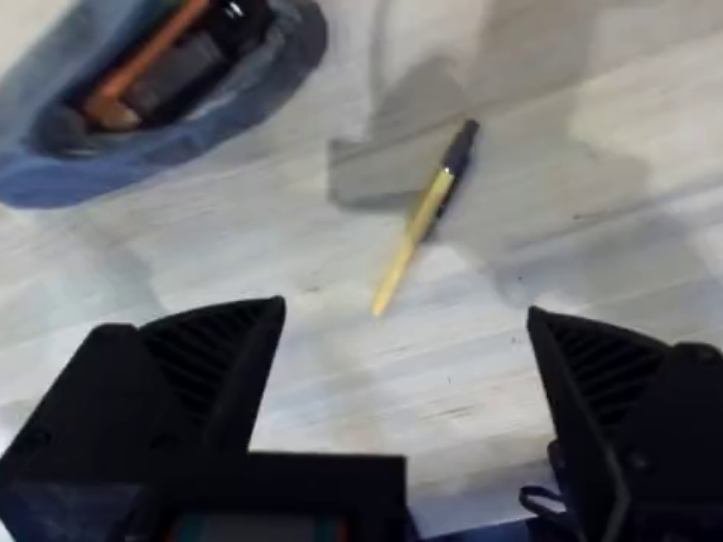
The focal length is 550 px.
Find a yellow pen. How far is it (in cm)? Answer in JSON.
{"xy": [431, 205], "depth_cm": 34.7}
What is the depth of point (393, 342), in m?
0.40
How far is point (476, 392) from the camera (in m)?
0.41
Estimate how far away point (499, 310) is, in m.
0.38
